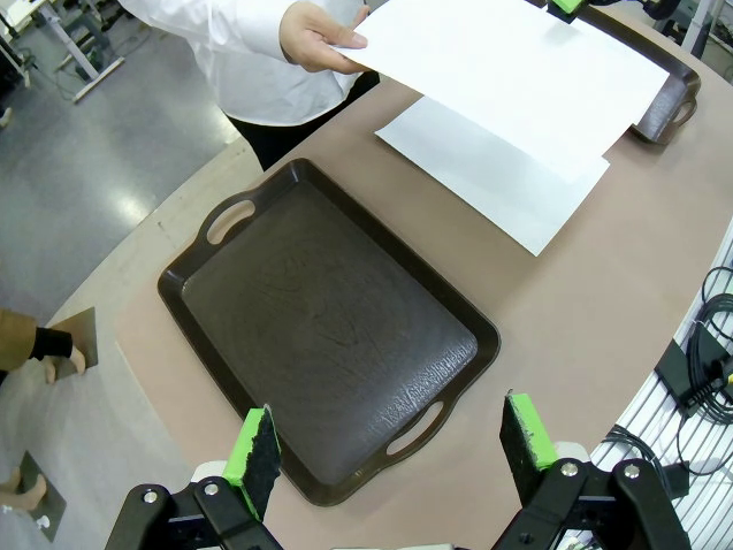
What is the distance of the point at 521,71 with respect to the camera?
0.360 meters

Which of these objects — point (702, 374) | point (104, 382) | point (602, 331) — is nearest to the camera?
point (602, 331)

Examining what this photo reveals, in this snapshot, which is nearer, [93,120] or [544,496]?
[544,496]

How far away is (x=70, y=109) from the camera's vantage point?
7.427 feet

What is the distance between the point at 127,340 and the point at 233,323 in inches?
7.38

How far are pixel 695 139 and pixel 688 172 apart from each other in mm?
90

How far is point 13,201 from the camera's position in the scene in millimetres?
2030

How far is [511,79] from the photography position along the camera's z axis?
361mm

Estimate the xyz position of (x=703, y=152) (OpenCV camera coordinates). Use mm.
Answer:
(589, -216, 534)

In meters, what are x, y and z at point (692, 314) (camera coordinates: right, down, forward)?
(0.575, 0.068, 0.574)

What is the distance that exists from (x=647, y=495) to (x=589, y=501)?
0.60 inches

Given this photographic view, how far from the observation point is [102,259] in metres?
1.698

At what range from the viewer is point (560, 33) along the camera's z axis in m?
0.361

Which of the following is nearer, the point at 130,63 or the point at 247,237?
the point at 247,237

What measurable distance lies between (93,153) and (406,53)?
2.364m

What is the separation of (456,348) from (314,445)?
0.668 feet

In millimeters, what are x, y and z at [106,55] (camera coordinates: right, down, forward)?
(-1994, -1694, 2444)

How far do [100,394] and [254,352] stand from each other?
139.0 centimetres

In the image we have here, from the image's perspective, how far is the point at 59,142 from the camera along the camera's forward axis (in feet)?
7.065

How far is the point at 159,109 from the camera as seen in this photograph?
204.5 cm

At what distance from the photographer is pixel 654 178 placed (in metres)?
0.529

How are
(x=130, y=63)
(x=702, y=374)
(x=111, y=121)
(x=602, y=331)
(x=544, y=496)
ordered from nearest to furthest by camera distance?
(x=544, y=496)
(x=602, y=331)
(x=702, y=374)
(x=111, y=121)
(x=130, y=63)

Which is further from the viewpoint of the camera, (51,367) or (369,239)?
(51,367)
